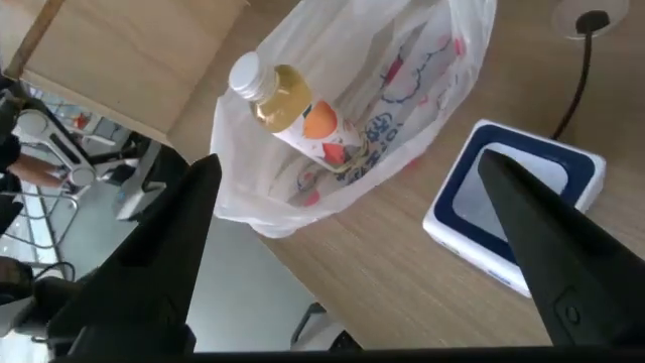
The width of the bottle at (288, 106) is 5.5 centimetres.
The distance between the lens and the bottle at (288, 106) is 30.1 centimetres.
